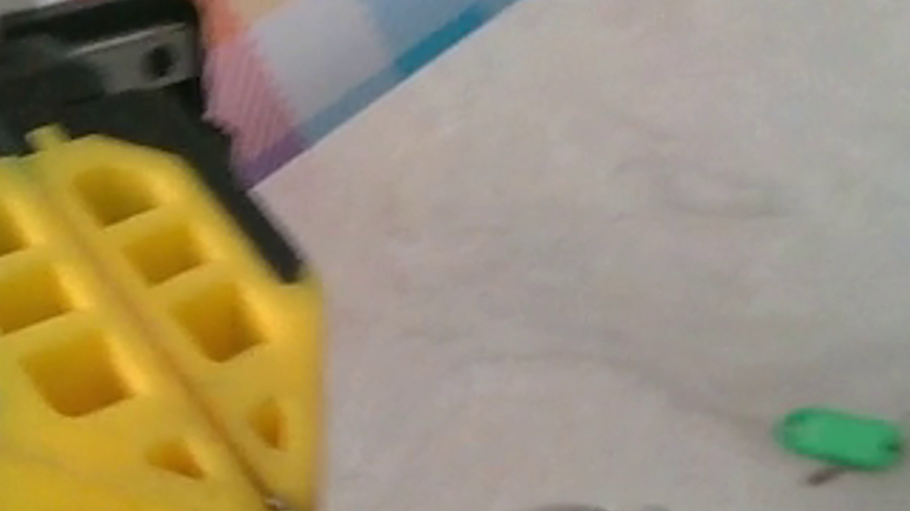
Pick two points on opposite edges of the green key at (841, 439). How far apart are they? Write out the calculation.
Physical size ≈ 4.7 cm
Endpoints: (776, 433), (904, 446)
Size in pixels = √((904 − 776)² + (446 − 433)²) = 129 px
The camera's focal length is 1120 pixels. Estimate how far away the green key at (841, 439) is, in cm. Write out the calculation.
Depth = focal length × physical size ÷ size in pixels = 1120 × 4.7 ÷ 129 = 40.8 cm
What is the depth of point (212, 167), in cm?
15.1
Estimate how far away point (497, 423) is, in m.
0.53
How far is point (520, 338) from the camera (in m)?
0.56
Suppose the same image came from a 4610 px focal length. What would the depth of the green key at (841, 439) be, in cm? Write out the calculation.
Depth = focal length × physical size ÷ size in pixels = 4610 × 4.7 ÷ 129 = 168.0 cm
